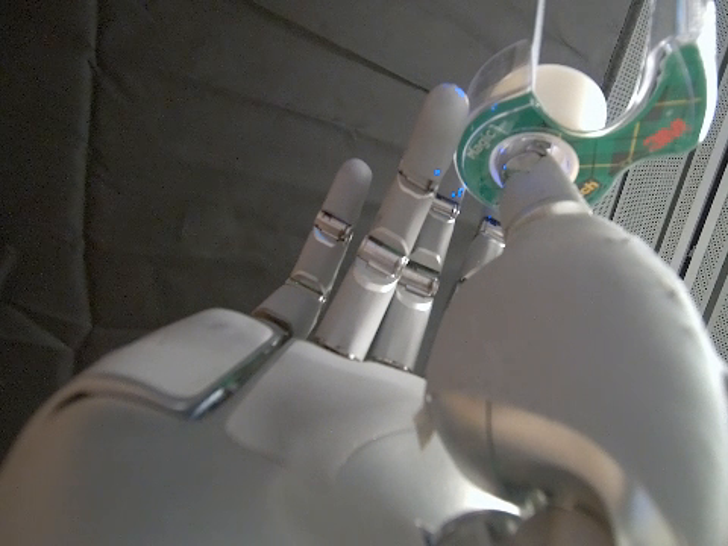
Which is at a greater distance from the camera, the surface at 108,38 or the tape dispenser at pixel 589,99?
The surface at 108,38
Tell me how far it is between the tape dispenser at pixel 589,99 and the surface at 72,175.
19.6 in
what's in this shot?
A pale robotic hand holds a clear and green plaid tape dispenser in front of a dark fabric-like background, with a perforated light panel on the right.
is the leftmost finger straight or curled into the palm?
mostly straight
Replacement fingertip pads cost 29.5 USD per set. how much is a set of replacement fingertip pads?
A set costs 29.5 USD.
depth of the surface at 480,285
2.5 in
